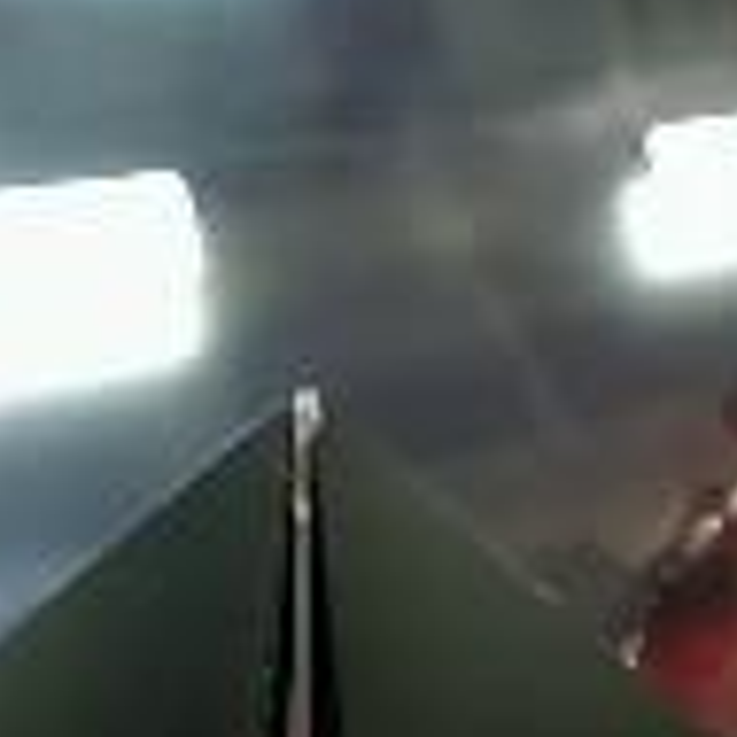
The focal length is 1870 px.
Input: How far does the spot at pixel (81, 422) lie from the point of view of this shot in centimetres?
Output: about 55.5cm
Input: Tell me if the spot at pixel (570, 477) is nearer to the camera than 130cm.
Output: yes
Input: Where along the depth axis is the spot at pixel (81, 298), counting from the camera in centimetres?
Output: about 56.2cm
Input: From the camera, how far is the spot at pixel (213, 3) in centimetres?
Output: about 60.8cm
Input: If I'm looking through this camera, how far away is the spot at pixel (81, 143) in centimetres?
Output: about 57.2cm
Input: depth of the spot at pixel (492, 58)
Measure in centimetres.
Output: about 66.9cm
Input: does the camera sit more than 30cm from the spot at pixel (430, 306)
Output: yes
